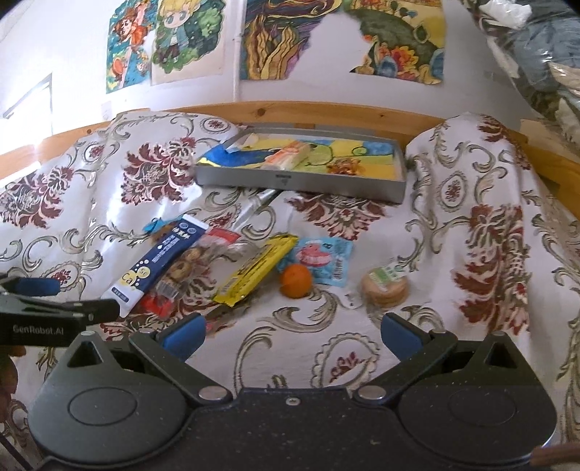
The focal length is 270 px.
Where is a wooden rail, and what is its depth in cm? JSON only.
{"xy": [308, 109], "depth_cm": 56.3}
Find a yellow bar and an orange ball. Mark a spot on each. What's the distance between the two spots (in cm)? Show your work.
Yellow bar: at (254, 268), depth ≈ 28.4 cm
Orange ball: at (296, 280), depth ≈ 28.7 cm
Difference in the image plane ≈ 4.6 cm
Depth difference = 28.7 - 28.4 = 0.3 cm
Total distance = √(difference in the image plane² + depth difference²) = √(4.6² + 0.3²) = 4.6 cm
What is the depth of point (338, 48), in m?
0.527
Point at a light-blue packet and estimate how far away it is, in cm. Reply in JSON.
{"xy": [323, 259], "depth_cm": 32.2}
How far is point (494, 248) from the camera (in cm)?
23.4
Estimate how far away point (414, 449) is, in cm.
3.6
